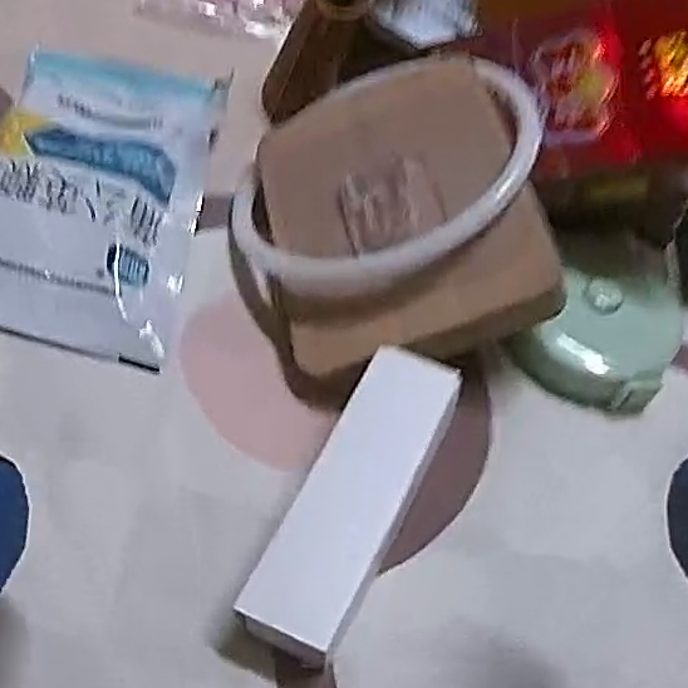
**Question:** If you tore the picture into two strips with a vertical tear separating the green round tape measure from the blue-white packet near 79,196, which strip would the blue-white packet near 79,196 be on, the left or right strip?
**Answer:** left

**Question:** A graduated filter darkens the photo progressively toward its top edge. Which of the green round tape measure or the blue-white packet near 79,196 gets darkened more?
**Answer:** the blue-white packet

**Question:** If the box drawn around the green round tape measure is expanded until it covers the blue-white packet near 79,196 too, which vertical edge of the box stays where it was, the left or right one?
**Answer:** right

